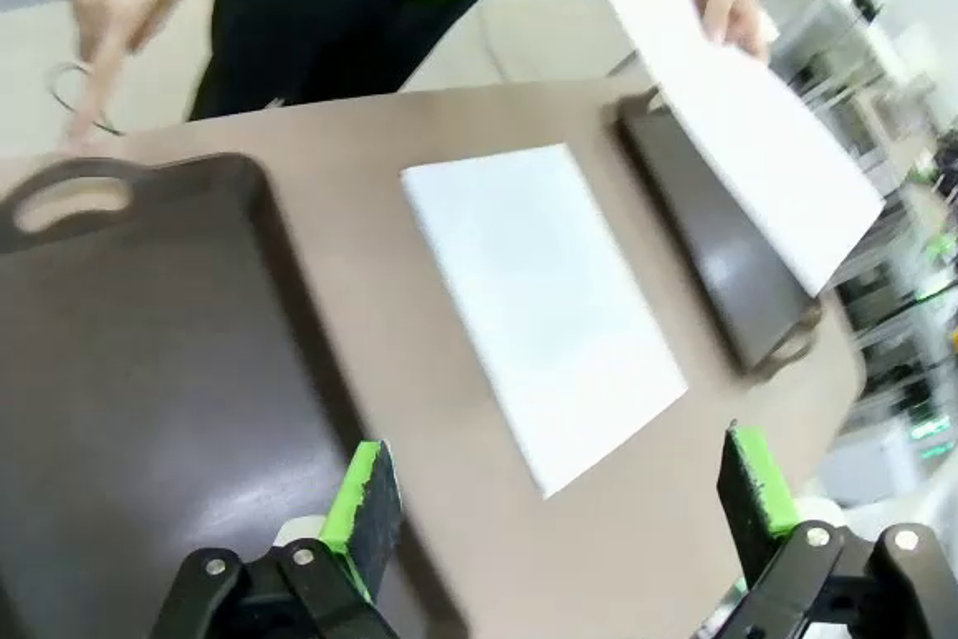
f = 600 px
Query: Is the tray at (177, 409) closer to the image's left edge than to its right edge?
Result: Yes
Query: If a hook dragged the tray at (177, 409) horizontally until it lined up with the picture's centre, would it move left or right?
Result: Right
